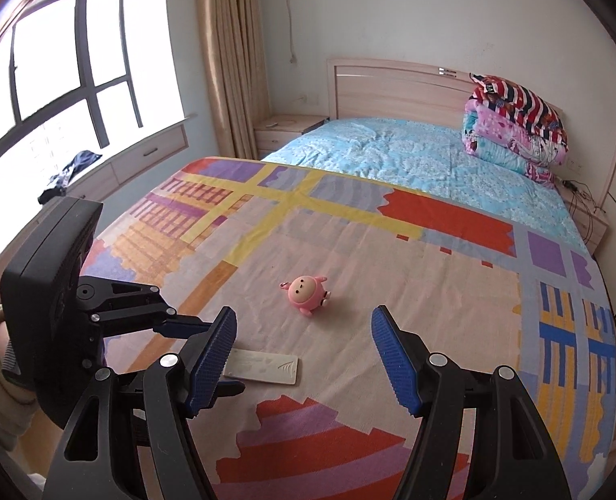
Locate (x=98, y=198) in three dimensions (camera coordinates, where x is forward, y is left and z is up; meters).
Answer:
(1.010, 1.187, 0.291)

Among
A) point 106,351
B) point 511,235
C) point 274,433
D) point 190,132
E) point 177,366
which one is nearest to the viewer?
point 177,366

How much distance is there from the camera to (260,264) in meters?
0.250

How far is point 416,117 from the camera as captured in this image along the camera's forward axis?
1.489 meters

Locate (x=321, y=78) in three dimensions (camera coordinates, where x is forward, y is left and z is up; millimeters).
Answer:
(1641, -111, 1368)

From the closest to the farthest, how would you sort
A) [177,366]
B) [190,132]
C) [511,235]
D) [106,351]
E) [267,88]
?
[177,366] → [106,351] → [511,235] → [190,132] → [267,88]

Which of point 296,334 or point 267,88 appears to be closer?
point 296,334

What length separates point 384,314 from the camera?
105 mm

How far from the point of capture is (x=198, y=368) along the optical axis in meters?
0.070

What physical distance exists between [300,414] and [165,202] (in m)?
0.386

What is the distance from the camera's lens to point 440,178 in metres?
0.886

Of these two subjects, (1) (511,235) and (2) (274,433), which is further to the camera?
(1) (511,235)

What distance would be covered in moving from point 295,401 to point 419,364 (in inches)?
4.53

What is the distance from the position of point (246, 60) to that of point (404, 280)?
197.3 cm

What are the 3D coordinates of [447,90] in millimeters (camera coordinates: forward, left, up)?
(1228, -941, 1084)

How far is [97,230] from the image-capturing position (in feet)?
3.454

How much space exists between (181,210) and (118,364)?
24.7cm

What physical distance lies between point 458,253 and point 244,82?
6.133ft

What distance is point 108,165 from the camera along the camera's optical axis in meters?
1.015

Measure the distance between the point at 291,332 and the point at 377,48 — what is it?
1.909 meters

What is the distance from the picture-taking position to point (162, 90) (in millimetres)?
1309

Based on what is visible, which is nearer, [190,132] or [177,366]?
[177,366]

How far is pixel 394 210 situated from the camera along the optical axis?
0.290 metres
